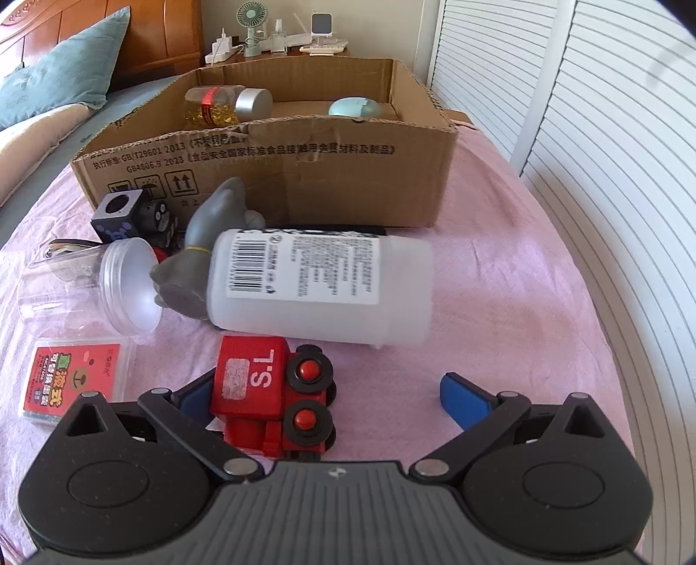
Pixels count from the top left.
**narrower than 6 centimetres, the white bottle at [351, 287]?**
Yep

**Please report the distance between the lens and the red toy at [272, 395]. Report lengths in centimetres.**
Estimated at 10.9 centimetres.

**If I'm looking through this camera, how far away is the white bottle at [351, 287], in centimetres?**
11.2 centimetres, roughly.

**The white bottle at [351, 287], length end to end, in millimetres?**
Maybe 81 millimetres.

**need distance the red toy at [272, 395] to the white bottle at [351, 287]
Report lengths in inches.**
About 1.9 inches apart.

